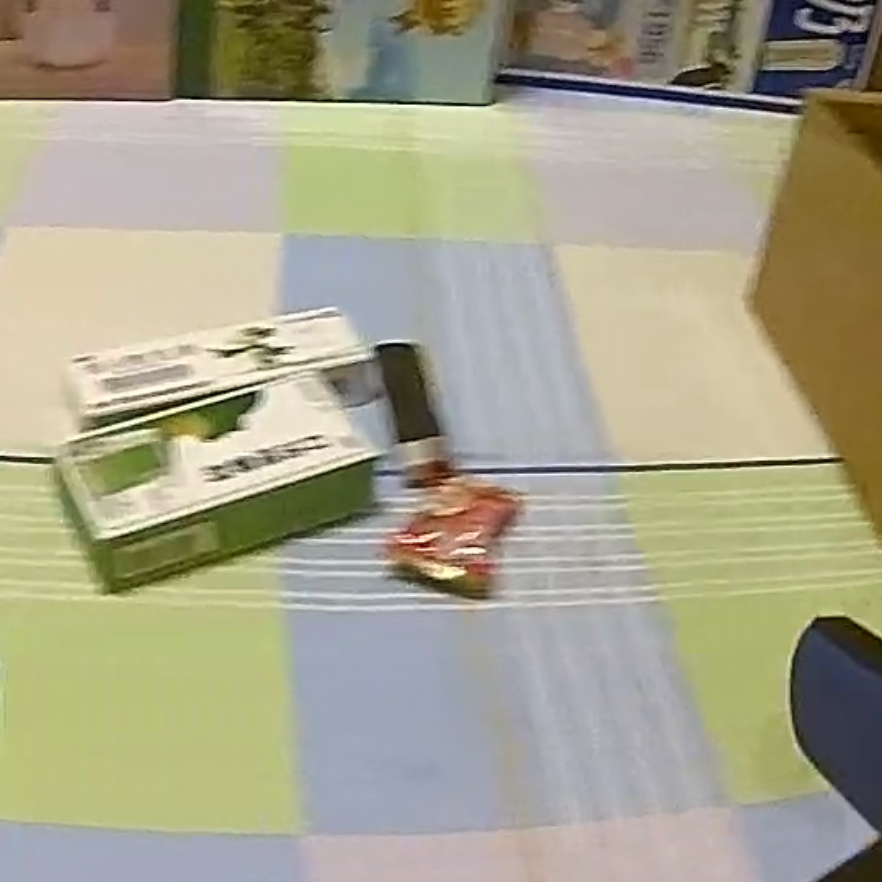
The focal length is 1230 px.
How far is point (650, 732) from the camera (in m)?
0.41
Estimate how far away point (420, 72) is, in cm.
76.3
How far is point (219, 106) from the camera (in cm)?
74.3
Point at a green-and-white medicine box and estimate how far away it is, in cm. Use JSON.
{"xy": [267, 463], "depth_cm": 45.8}
